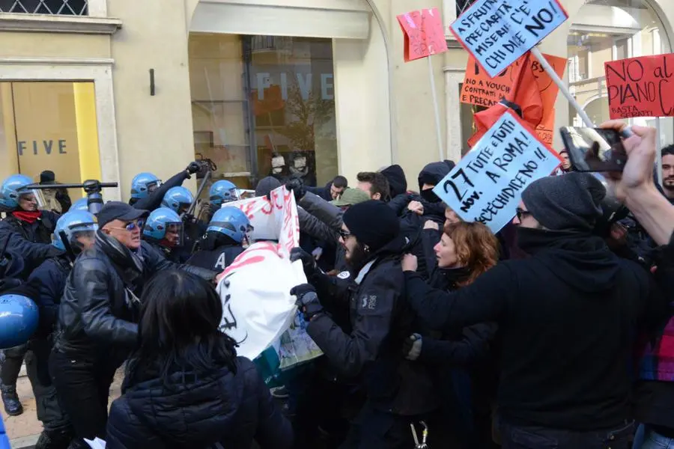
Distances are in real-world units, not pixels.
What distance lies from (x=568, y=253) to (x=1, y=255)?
4.61m

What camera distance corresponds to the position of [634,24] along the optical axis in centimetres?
1380

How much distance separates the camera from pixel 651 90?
538 centimetres

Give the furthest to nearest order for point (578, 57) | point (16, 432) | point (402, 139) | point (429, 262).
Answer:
point (578, 57) > point (402, 139) > point (16, 432) > point (429, 262)

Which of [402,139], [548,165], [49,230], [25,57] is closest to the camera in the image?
[548,165]

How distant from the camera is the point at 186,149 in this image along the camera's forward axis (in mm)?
9375

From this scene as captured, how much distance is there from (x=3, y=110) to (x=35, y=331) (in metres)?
6.08

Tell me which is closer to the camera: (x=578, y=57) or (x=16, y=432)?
(x=16, y=432)

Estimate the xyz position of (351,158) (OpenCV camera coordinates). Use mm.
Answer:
(258, -1169, 11695)

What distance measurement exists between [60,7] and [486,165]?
710cm

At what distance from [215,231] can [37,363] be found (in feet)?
6.40

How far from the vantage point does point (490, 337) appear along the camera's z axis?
3209 millimetres

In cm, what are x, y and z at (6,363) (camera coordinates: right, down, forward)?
(-303, 127, 607)

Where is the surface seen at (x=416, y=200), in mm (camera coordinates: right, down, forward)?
(687, -205, 5766)

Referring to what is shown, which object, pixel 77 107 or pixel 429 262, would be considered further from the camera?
pixel 77 107

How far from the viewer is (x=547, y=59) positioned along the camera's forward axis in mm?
5230

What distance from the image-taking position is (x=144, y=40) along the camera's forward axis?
9.05 m

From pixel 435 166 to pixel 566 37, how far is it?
25.0ft

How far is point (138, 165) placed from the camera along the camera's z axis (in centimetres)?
905

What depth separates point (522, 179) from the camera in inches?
149

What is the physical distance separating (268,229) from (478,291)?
2799mm

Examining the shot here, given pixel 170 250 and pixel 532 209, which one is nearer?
pixel 532 209

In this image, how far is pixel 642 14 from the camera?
1369cm
